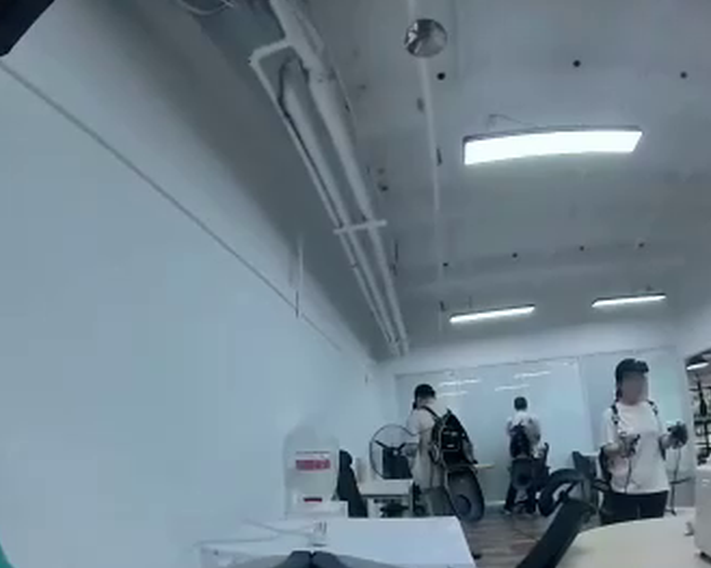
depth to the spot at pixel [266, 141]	2.500 meters
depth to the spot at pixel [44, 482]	0.440 meters
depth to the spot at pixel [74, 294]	0.710 meters
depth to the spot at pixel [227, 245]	1.615 meters
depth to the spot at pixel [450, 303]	5.660 meters
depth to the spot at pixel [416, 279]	5.451 meters
